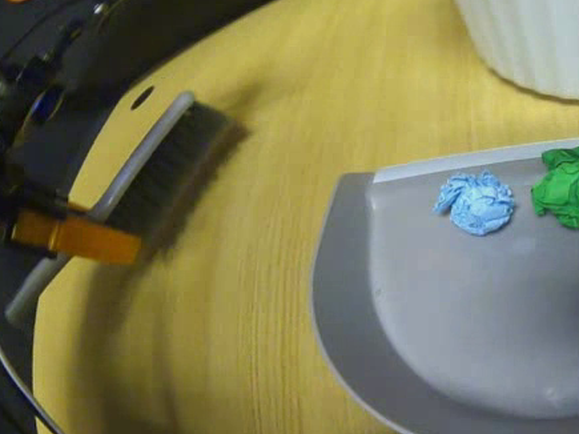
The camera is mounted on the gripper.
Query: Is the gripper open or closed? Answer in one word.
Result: Closed
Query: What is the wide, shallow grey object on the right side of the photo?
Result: It is a dustpan.
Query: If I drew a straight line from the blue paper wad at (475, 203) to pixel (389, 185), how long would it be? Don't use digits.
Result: Five centimetres.
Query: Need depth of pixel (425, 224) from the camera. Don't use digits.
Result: Twenty centimetres.
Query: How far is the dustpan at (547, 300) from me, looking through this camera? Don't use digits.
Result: Fifteen centimetres.
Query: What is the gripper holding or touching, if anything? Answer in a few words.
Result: A grey brush with dark bristles
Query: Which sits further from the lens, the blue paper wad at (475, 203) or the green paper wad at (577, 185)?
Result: The blue paper wad.
